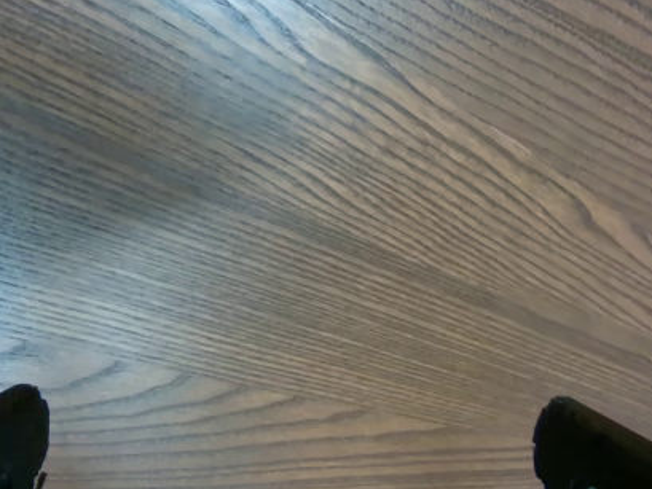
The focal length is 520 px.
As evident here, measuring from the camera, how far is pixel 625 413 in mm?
422

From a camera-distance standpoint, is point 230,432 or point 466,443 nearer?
point 230,432

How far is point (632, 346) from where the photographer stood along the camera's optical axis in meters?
0.38

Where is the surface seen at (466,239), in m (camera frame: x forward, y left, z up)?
(0.265, -0.070, 0.003)

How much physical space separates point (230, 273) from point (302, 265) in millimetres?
33

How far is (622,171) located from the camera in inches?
11.27

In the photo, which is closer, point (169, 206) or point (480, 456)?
point (169, 206)

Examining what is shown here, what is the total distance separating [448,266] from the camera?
26.9cm

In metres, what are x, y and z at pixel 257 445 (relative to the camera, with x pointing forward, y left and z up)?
(0.276, 0.037, -0.107)

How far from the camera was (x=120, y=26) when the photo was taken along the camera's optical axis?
0.16m

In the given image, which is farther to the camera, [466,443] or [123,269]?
[466,443]

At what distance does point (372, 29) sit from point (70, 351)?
0.17m

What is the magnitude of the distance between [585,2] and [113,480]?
0.31 metres

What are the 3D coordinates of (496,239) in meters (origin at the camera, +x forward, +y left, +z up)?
(0.273, -0.088, 0.003)

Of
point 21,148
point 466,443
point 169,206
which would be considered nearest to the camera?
point 21,148

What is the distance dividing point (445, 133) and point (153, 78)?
0.411 ft

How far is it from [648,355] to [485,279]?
0.19 meters

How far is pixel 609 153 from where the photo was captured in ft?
0.91

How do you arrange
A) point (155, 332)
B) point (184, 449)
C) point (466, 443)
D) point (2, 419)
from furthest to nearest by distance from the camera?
point (466, 443), point (184, 449), point (155, 332), point (2, 419)

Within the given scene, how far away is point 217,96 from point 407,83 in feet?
0.26

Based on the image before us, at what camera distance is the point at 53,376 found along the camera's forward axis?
0.688 ft

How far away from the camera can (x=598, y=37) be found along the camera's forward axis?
238mm

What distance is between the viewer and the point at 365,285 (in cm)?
25.3
